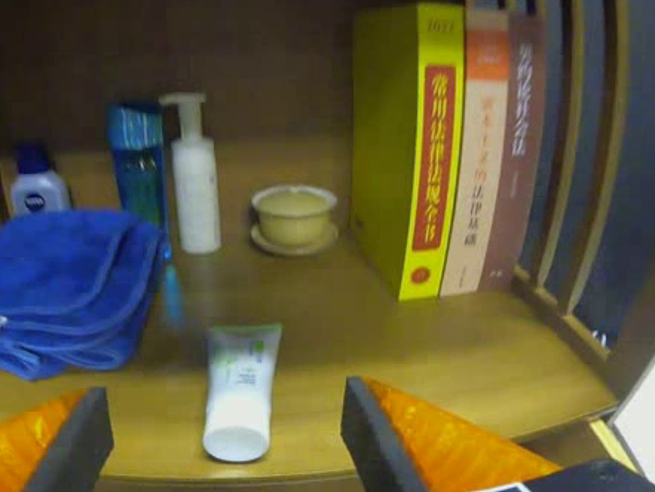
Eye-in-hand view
The camera sees the spot at column 64, row 262 at a depth of 31.9 cm.
The camera sees the shelf at pixel column 392, row 348 at a depth of 35.3 cm.
The camera sees the tube at pixel column 242, row 390 at a depth of 25.7 cm.
The camera sees the spot at column 520, row 330 at a depth of 37.4 cm.
The camera sees the spot at column 94, row 149 at a depth of 44.4 cm.
